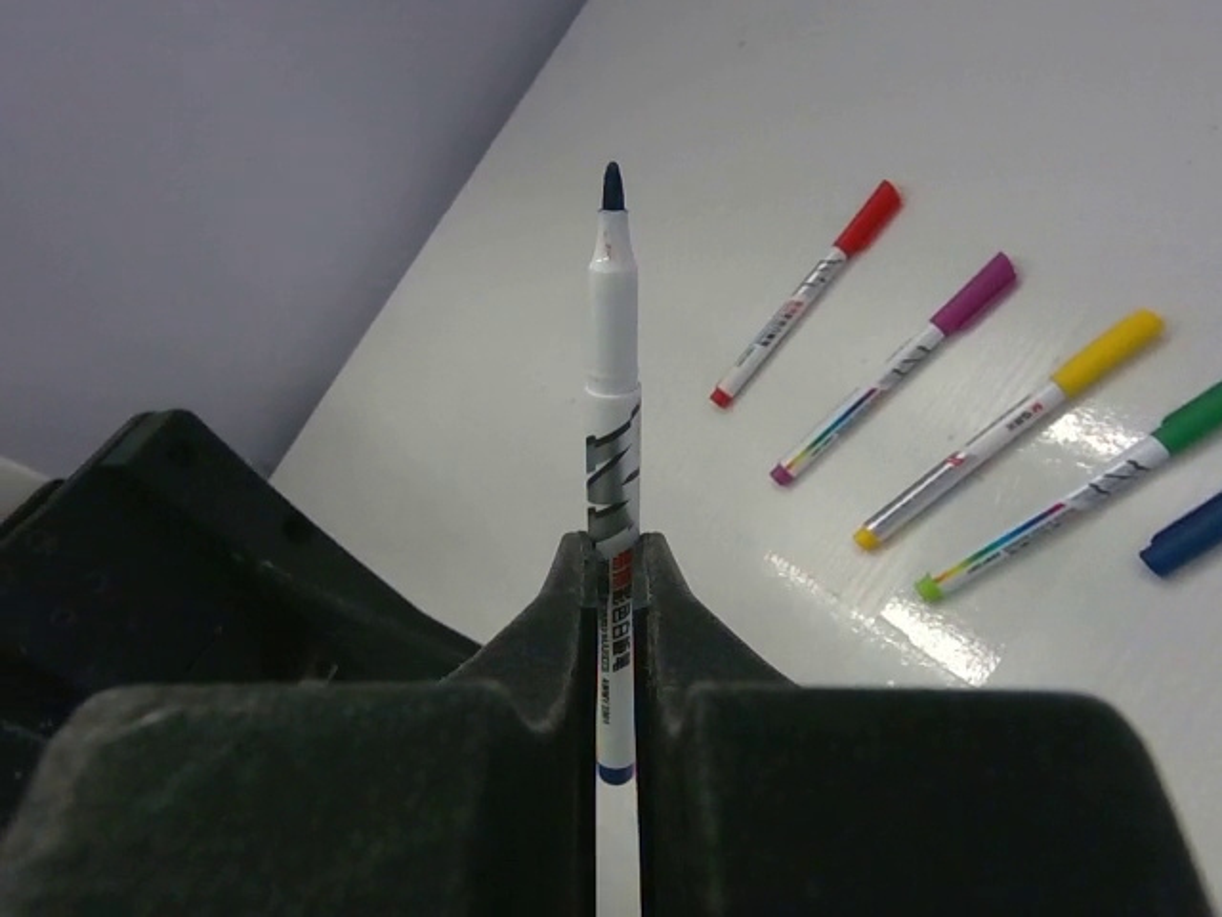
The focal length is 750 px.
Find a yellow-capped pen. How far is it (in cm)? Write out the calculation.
Pixel: (1135, 329)
Edge pixels: (856, 541), (1156, 315)
Apparent span = √((1156 − 856)² + (541 − 315)²) = 376 px
Real span ≈ 14.1 cm
Depth = focal length × real span / apparent span = 750 × 14.1 / 376 = 28.1 cm
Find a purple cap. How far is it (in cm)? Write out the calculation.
Pixel: (995, 277)
Edge pixels: (941, 330), (1011, 262)
Apparent span = √((1011 − 941)² + (330 − 262)²) = 98 px
Real span ≈ 4.0 cm
Depth = focal length × real span / apparent span = 750 × 4.0 / 98 = 30.6 cm
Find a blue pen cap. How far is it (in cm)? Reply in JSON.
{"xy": [1194, 533], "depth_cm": 24.7}
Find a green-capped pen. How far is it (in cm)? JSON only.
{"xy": [1194, 415], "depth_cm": 26.0}
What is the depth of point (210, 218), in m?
0.602
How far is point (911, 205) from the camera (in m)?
0.375
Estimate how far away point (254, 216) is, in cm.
61.9
